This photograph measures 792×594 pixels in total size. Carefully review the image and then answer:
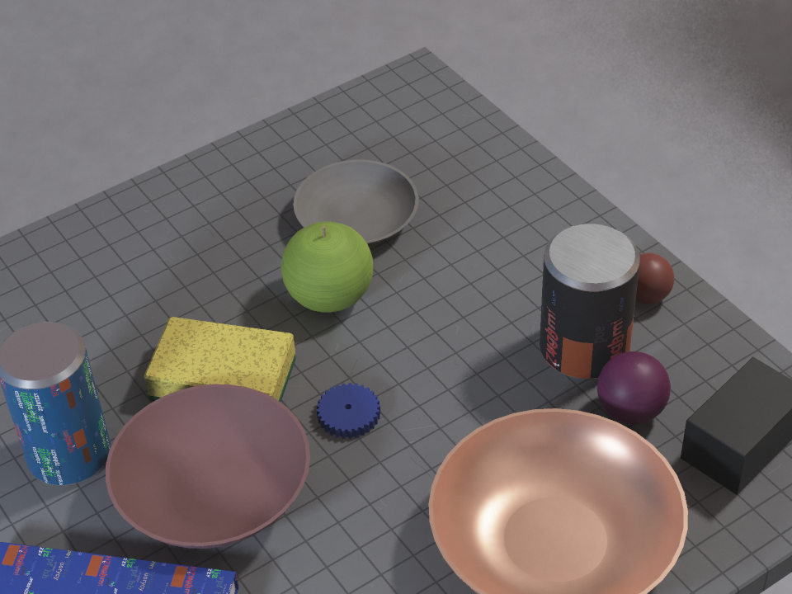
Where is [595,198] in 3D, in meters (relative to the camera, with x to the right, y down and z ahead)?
(0.180, -0.089, 1.413)

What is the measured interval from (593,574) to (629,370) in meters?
0.164

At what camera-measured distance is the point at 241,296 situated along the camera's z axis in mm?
1341

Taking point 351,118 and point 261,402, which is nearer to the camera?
point 261,402

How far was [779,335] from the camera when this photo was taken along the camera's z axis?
90.71 inches

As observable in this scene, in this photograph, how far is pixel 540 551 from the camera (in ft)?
3.749

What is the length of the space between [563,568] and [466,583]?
8.8 cm

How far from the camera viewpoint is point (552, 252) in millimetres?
1209

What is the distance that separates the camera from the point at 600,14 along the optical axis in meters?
2.874

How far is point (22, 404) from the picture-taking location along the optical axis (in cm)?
113.4

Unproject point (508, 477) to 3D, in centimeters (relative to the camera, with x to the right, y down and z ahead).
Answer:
(8.5, 13.7, 118.3)

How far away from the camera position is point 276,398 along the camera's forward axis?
48.82 inches

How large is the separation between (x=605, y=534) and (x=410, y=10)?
1894 mm

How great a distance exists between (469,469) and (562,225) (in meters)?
0.306

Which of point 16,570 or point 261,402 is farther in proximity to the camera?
point 261,402

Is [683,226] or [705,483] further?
[683,226]

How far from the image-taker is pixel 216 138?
8.737ft
